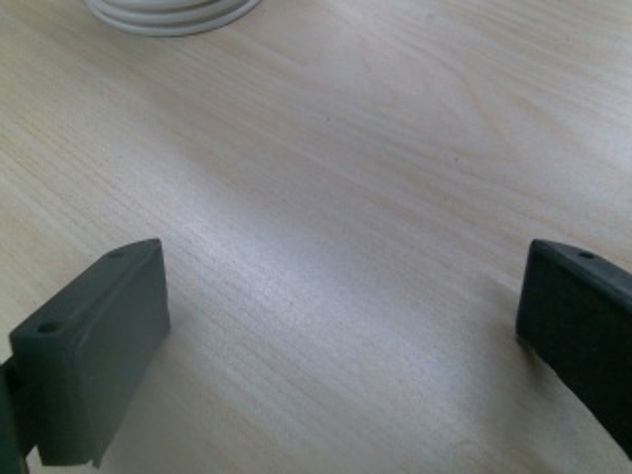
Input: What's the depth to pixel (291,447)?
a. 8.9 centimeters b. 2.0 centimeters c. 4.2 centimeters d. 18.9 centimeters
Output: a
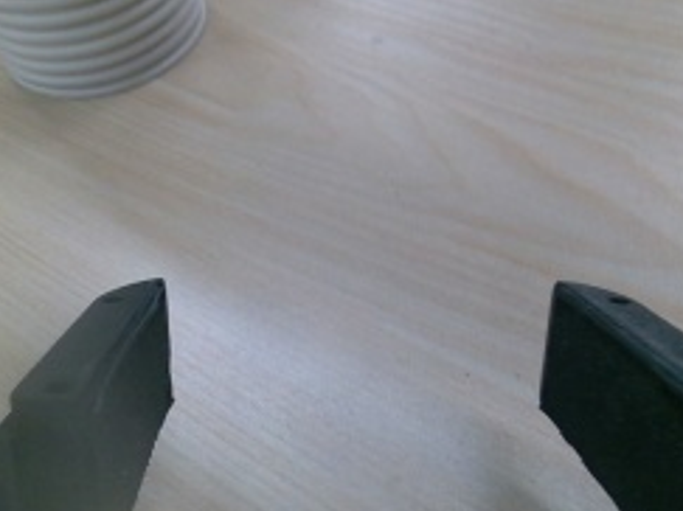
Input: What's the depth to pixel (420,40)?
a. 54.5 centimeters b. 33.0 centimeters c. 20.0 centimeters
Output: c
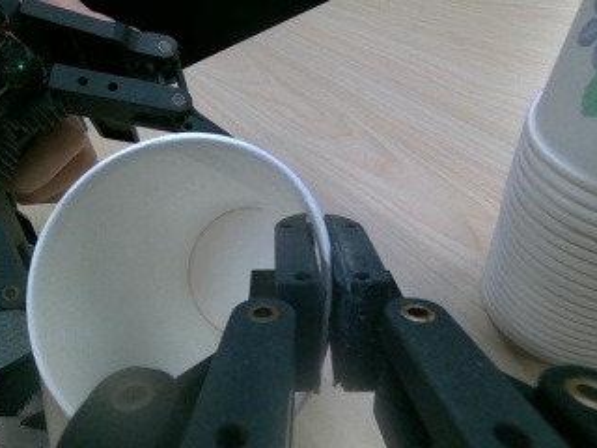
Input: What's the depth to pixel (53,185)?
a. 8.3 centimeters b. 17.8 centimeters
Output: b
